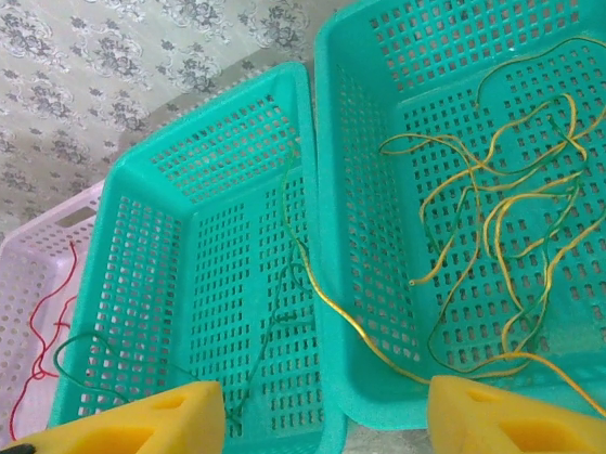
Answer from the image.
Prompt: Range to the point at column 317, row 389? (Unit: millimeters)
Response: 345

Prompt: So how far away from us is the point at column 152, row 187 in this picture? (Unit: millimeters)
Response: 499

Prompt: i need the depth for the point at column 376, row 68
(Unit: millimeters)
Response: 408

Prompt: Based on this photo, what's the distance between the point at column 317, row 389 and the point at column 230, row 310? (Unit: millimeters)
Response: 133

Prompt: Report the depth value at the point at column 79, row 176. (Unit: millimeters)
Response: 636

Prompt: What's the depth of the point at column 230, row 310 in this frame? (Unit: millimeters)
Response: 434

Prompt: Estimate the real-world distance between the point at column 176, row 81 and the point at column 74, row 298. (Unit: millimeters)
Response: 327

